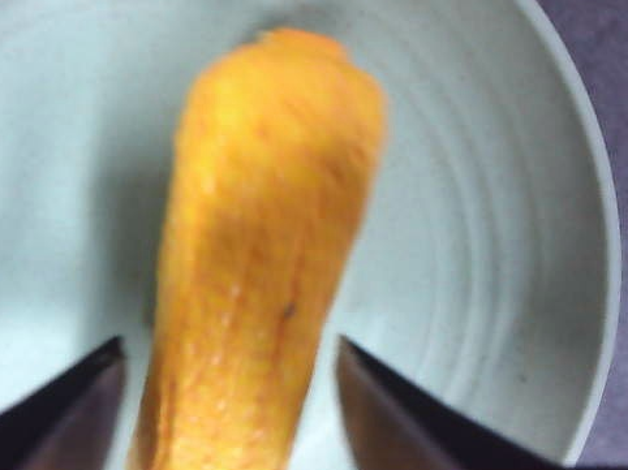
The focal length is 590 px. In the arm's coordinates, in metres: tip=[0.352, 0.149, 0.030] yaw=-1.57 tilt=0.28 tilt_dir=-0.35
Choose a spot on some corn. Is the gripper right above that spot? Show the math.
Corn: at (261, 293)
Going straight down, the gripper lands at: (231, 351)
Error right in the image ≈ 0.003 m
Error up in the image ≈ 0.018 m
Image right, in the arm's axes = (cos(yaw), sin(yaw)) = (cos(-1.57), sin(-1.57)) = (0.001, -1.000)
Image up, in the arm's axes = (-sin(yaw), cos(yaw)) = (1.000, 0.001)
Move = error right * image right + error up * image up = 0.003 * (0.001, -1.000) + 0.018 * (1.000, 0.001) = (0.018, -0.003) m
Target = tip + move = (0.352, 0.149) + (0.018, -0.003) = (0.370, 0.146) m
Distance to move = sqrt(0.018^2 + (-0.003)^2) = 0.018 m
Lined up (within 0.02 m)? 0.018 < 0.02, so yes
